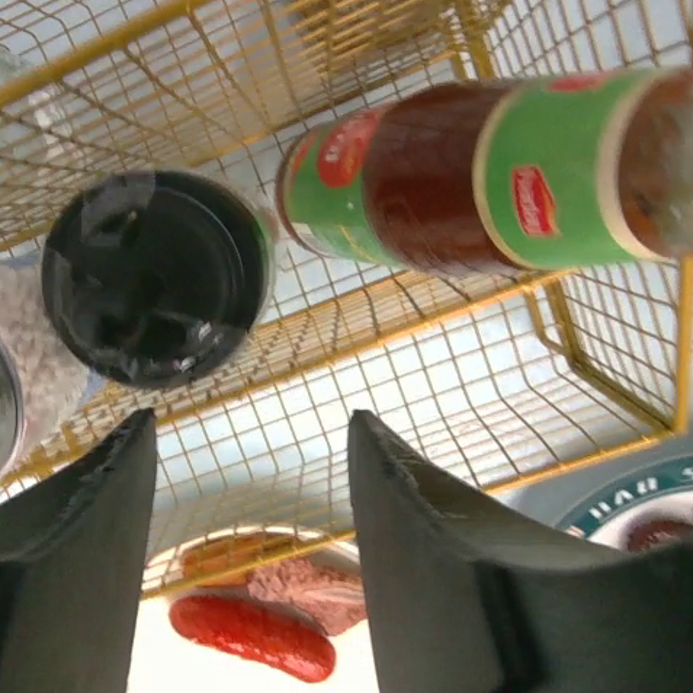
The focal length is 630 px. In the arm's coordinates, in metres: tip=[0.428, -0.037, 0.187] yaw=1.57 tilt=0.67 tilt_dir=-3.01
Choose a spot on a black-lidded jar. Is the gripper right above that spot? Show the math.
Black-lidded jar: at (159, 263)
Spot straight below the gripper: (262, 399)
Error right in the picture ≈ -0.028 m
Error up in the picture ≈ 0.036 m
Picture right, in the arm's axes = (cos(yaw), sin(yaw)) = (cos(1.57), sin(1.57)) = (0.001, 1.000)
Picture up, in the arm's axes = (-sin(yaw), cos(yaw)) = (-1.000, 0.001)
Move = error right · picture right + error up · picture up = -0.028 · (0.001, 1.000) + 0.036 · (-1.000, 0.001) = (-0.036, -0.028) m
Goal = tip + move = (0.428, -0.037) + (-0.036, -0.028) = (0.392, -0.065) m
Distance to move = √((-0.036)² + (-0.028)²) = 0.046 m
Lined up (within 0.02 m)? 0.046 ≥ 0.02, so no
